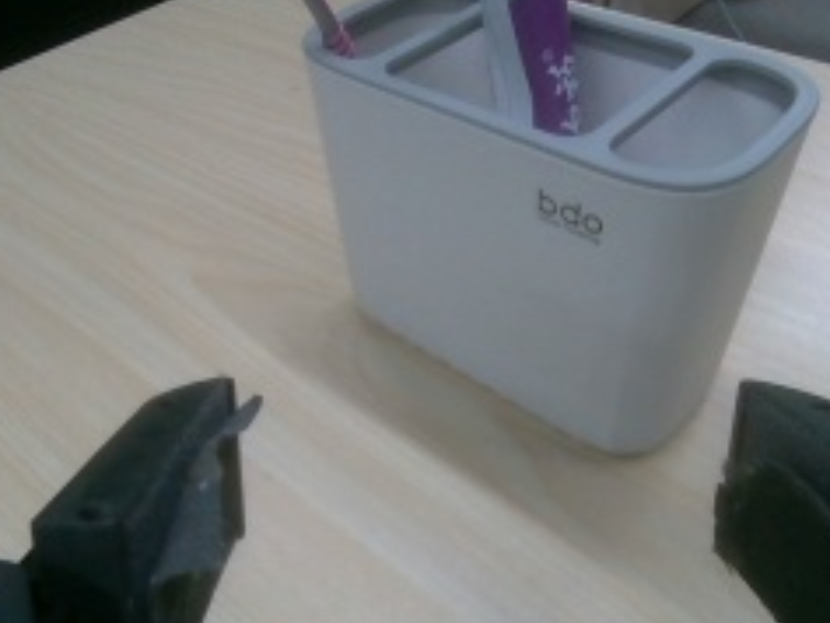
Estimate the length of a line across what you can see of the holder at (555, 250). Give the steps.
True size ≈ 14.0 cm
Edge pixels: (321, 115), (751, 276)
Size in pixels = √((751 − 321)² + (276 − 115)²) = 459 px
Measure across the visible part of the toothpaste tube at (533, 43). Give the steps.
True size ≈ 2.4 cm
Edge pixels: (492, 50), (568, 39)
Size in pixels = √((568 − 492)² + (50 − 39)²) = 77 px
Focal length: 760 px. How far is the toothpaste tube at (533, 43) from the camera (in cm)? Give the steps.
Distance from the camera = focal length × true size / size in pixels = 760 × 2.4 / 77 = 23.7 cm
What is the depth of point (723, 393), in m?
0.284
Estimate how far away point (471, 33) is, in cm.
25.0
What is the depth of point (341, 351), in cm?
30.7
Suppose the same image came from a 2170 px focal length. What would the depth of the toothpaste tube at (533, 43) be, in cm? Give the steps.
Distance from the camera = focal length × true size / size in pixels = 2170 × 2.4 / 77 = 67.6 cm
